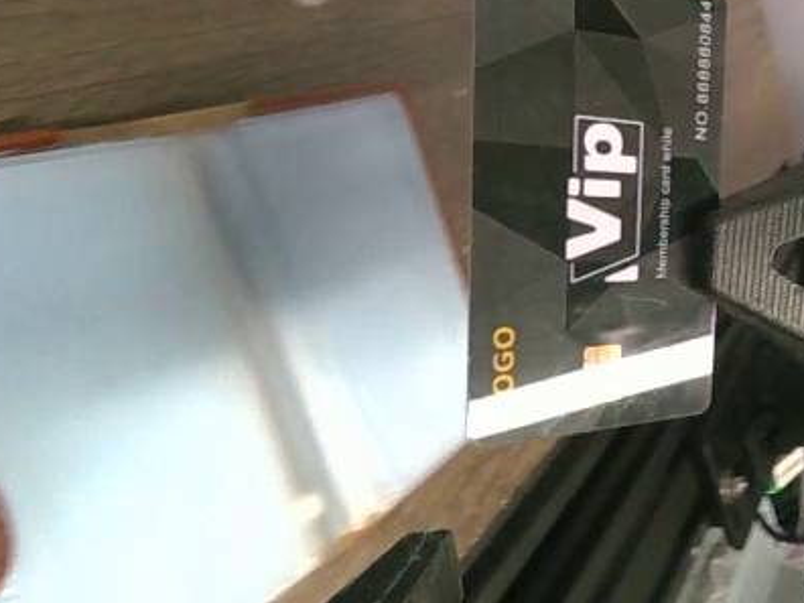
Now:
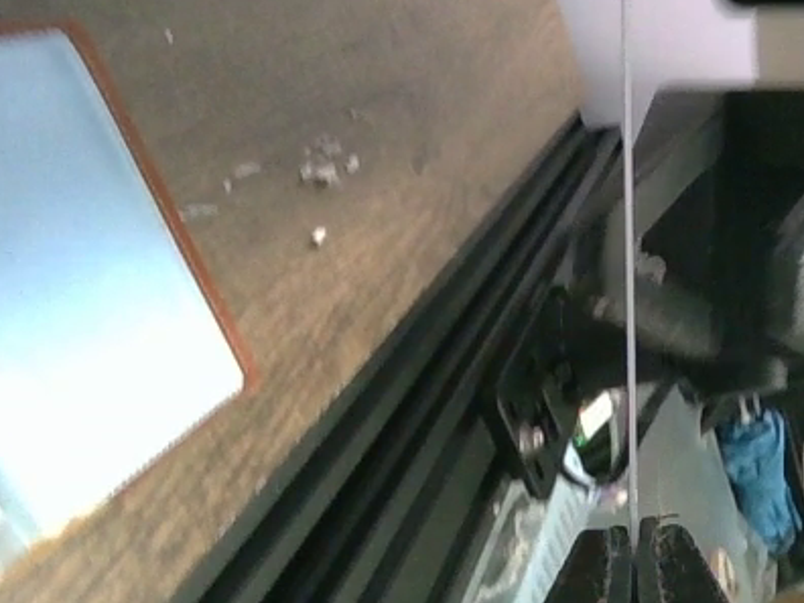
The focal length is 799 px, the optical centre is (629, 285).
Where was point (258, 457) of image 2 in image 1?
[504, 477]
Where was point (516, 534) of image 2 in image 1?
[712, 580]
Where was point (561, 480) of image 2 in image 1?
[756, 527]
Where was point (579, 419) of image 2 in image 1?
[774, 469]
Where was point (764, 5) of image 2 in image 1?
moved
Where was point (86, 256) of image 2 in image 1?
[397, 286]
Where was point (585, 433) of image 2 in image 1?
[778, 484]
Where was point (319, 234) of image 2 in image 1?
hidden
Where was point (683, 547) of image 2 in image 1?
on the gripper
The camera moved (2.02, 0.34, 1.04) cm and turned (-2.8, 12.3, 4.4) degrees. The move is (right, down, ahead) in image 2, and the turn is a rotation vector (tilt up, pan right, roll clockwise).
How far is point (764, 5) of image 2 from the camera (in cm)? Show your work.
Same point in image 1: it moved, so can't triangulate
Depth ≈ 19.2 cm
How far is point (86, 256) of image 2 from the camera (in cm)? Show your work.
Same point in image 1: (397, 286)
Lens distortion: too large to triangulate
Depth ≈ 17.7 cm
